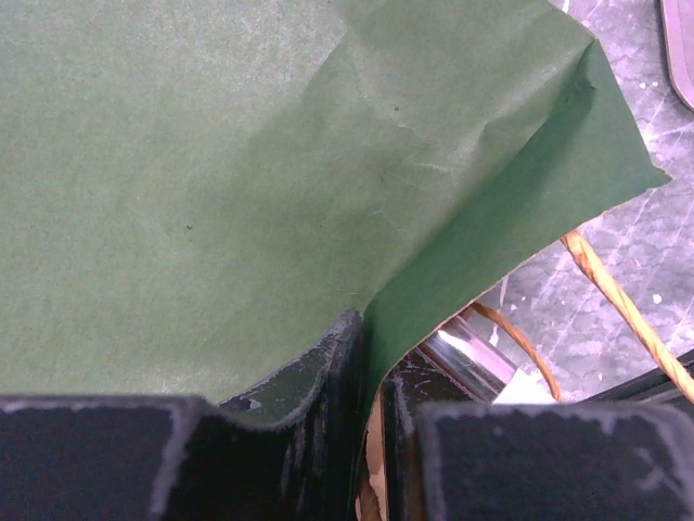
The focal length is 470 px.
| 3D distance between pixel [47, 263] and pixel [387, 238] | 0.16 metres |
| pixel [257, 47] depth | 0.24 metres |
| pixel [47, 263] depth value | 0.23 metres |
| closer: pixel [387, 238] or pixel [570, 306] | Pixel [387, 238] |
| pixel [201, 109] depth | 0.23 metres |
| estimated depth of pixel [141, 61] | 0.23 metres |
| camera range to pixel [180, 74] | 0.23 metres |
